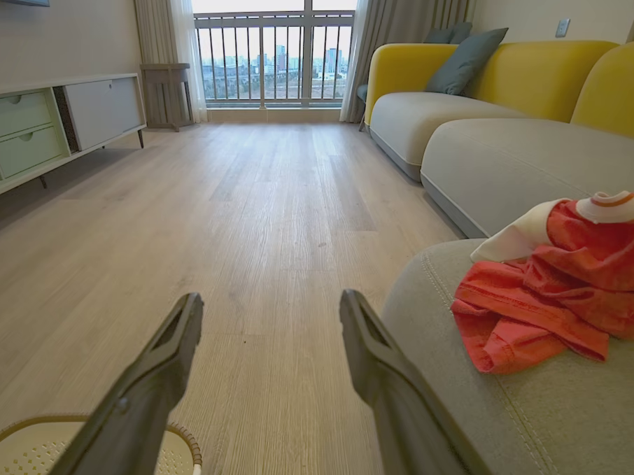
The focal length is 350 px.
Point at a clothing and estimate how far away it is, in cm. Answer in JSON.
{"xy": [609, 268], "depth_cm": 26.7}
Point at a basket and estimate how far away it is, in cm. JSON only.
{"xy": [18, 455], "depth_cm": 46.8}
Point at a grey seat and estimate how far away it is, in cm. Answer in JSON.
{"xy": [584, 429], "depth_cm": 23.5}
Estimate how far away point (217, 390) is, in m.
0.71
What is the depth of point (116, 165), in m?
2.32
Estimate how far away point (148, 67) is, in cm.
332.5
